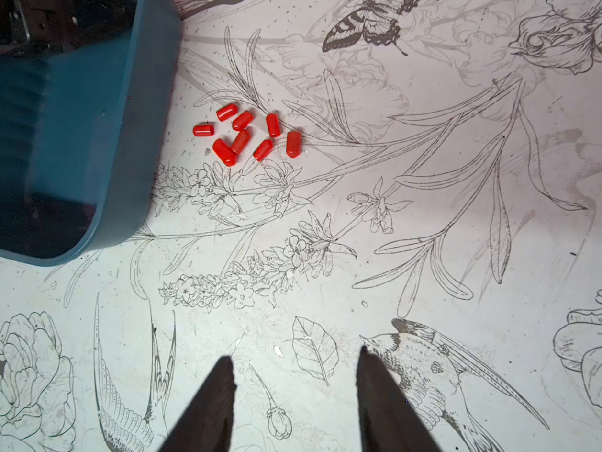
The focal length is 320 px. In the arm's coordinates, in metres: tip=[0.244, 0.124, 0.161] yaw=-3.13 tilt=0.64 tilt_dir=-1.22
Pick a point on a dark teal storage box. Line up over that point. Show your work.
Dark teal storage box: pixel (58, 121)
Spot straight below the gripper: (347, 292)
Gap right in the picture ≈ -0.283 m
Gap up in the picture ≈ 0.141 m
Picture right, in the arm's axes = (cos(yaw), sin(yaw)) = (cos(-3.13), sin(-3.13)) = (-1.000, -0.012)
Picture up, in the arm's axes = (-sin(yaw), cos(yaw)) = (0.012, -1.000)
Move = gap right × picture right + gap up × picture up = -0.283 × (-1.000, -0.012) + 0.141 × (0.012, -1.000) = (0.285, -0.138) m
Target = tip + move = (0.244, 0.124) + (0.285, -0.138) = (0.529, -0.014) m
Length of the move = √(0.285² + (-0.138)²) = 0.317 m
Lined up before the move (within 0.02 m)? 0.317 ≥ 0.02, so no
